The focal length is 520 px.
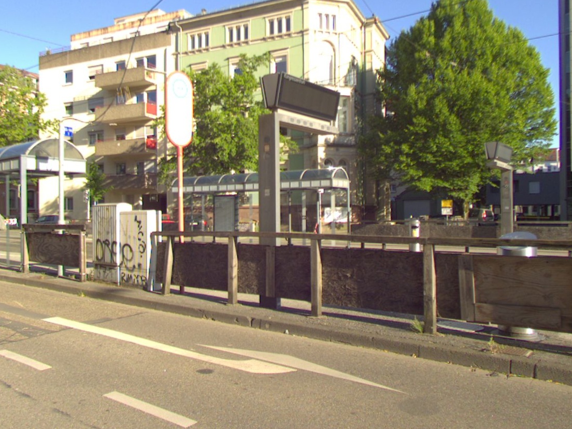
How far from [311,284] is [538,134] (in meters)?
30.9

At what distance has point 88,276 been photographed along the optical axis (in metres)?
10.0

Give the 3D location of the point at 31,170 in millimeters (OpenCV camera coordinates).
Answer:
(-5723, -960, 11107)

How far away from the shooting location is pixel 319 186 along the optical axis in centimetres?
1898

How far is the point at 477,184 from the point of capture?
3298 cm

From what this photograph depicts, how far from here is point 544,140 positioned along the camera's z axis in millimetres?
35942

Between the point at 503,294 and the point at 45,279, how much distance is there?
27.5 feet

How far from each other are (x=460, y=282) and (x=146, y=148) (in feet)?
120

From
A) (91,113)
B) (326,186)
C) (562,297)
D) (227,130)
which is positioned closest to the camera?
(562,297)

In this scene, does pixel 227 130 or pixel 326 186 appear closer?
pixel 326 186

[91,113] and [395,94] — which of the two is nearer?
[395,94]

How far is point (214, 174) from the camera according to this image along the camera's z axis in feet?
107

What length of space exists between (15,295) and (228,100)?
23.3 metres

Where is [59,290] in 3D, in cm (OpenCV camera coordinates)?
(-411, 135, 904)

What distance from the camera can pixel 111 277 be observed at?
914 centimetres

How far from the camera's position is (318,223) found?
20423 millimetres

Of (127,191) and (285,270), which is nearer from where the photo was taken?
(285,270)

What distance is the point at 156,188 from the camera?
40509 mm

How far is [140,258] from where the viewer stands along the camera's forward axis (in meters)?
8.63

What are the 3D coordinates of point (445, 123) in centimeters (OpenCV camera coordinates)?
(869, -490, 2948)

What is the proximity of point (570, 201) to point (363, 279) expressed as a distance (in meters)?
48.7

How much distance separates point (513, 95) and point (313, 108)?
2991 cm

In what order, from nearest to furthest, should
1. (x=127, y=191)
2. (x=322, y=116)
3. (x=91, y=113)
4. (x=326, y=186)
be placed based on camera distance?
(x=322, y=116) < (x=326, y=186) < (x=127, y=191) < (x=91, y=113)
